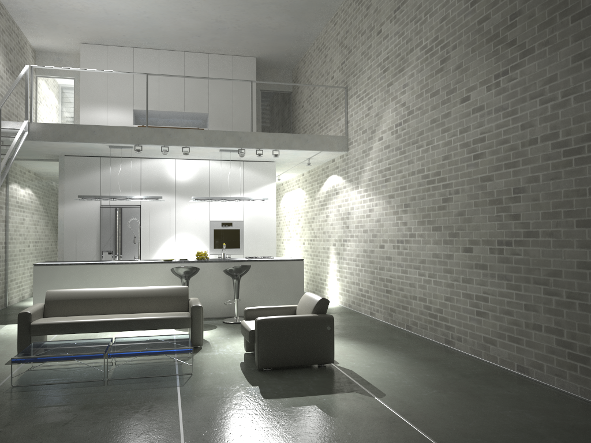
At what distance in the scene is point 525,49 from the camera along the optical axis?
4956 mm

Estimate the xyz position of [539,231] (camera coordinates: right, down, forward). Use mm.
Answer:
(2274, 94, 4761)

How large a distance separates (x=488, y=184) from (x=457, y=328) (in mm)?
1775

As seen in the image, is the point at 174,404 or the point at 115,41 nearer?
the point at 174,404

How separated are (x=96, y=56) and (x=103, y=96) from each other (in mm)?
944

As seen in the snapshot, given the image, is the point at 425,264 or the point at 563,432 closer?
the point at 563,432

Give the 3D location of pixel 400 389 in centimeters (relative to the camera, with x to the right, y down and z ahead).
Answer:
(94, 150, 457)

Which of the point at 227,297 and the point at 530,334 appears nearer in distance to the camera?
the point at 530,334

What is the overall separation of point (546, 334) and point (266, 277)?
16.7ft

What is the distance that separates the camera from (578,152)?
14.2 ft

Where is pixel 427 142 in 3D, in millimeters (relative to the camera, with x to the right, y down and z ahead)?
(1761, -1055, 6806)

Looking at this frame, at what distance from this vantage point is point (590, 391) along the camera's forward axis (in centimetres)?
420

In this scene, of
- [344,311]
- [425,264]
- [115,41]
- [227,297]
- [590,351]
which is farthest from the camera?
[115,41]

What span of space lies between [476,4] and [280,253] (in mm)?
10712

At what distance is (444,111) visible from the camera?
6407 millimetres

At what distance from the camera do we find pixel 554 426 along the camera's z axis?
3.66 metres

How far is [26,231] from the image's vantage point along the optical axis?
10.3 m

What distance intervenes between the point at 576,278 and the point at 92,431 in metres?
4.01

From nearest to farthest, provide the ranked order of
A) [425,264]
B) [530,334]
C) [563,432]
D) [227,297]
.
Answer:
[563,432]
[530,334]
[425,264]
[227,297]

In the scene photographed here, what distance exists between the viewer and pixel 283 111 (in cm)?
1415

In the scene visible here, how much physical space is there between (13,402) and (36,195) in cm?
707

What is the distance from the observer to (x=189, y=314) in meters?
6.44

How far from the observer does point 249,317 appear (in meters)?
5.99
